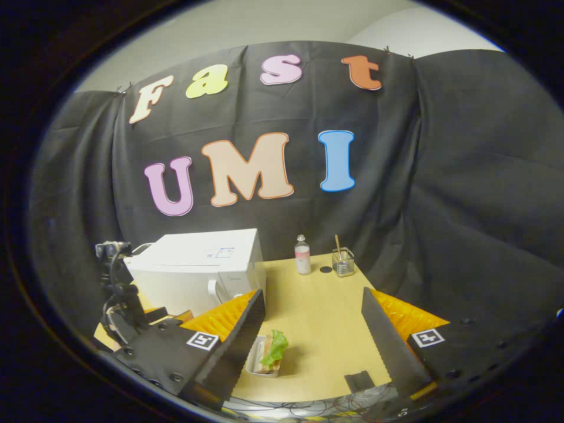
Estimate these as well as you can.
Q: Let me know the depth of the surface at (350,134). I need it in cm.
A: 69.8 centimetres
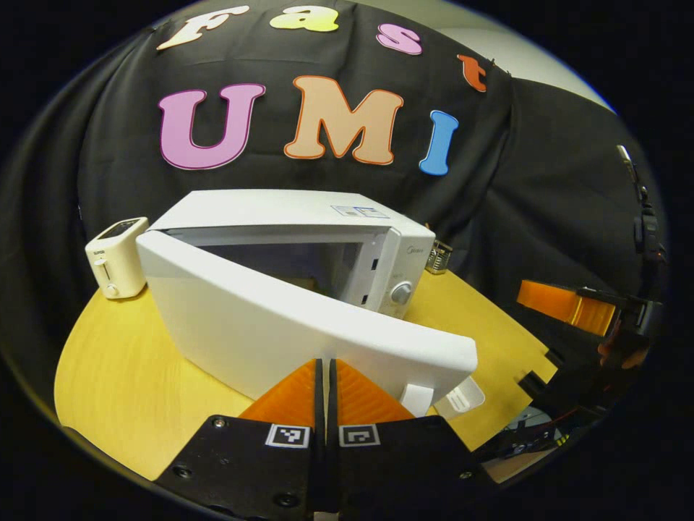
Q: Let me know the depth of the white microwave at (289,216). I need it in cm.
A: 28.5 centimetres
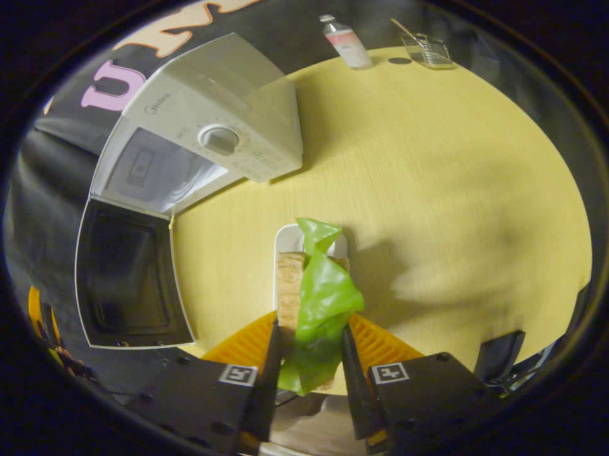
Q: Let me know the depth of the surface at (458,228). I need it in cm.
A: 17.5 centimetres
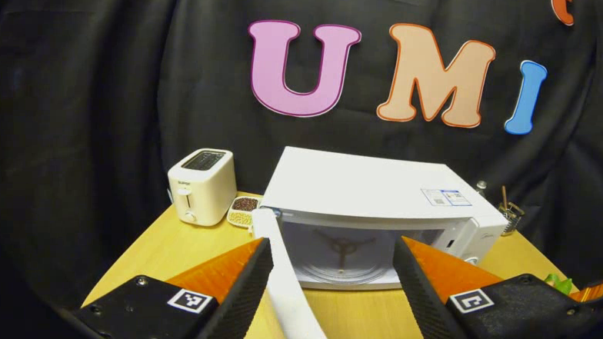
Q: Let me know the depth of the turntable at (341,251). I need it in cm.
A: 50.5 centimetres
